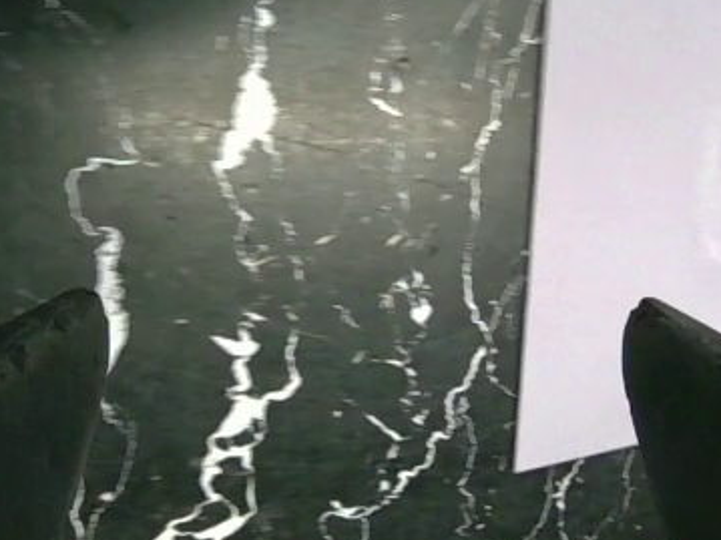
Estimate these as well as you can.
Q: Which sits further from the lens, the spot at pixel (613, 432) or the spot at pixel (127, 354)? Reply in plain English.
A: The spot at pixel (613, 432), it's more distant.
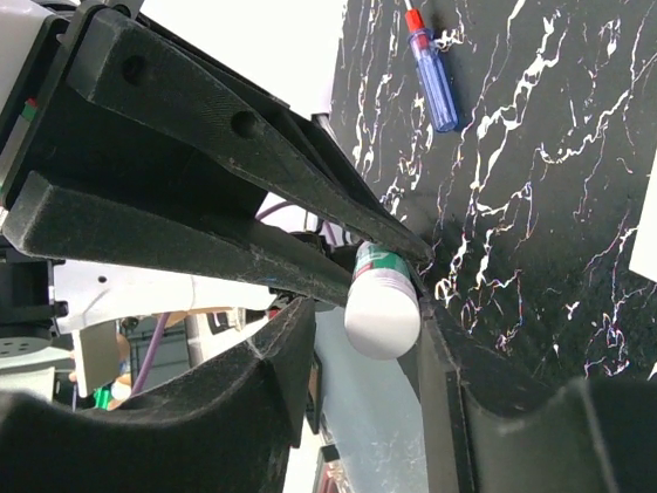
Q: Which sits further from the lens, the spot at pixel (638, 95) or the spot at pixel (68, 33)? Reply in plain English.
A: The spot at pixel (638, 95), it's more distant.
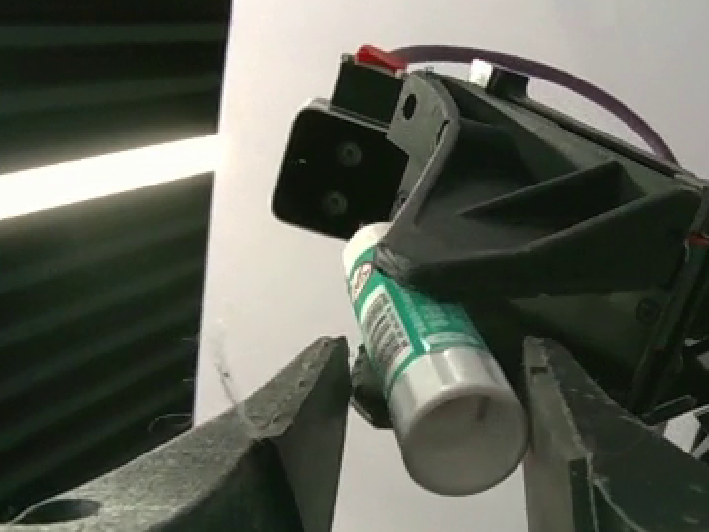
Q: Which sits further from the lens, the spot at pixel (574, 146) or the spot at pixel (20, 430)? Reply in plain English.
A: The spot at pixel (20, 430), it's more distant.
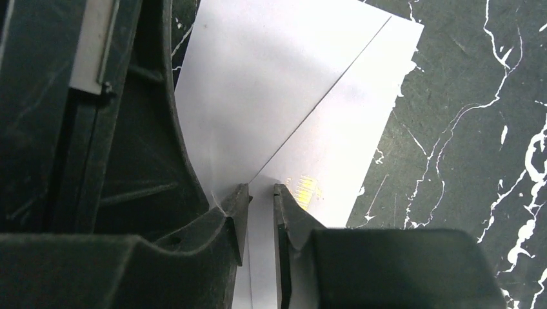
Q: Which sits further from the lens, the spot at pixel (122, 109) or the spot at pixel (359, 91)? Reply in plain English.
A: The spot at pixel (359, 91), it's more distant.
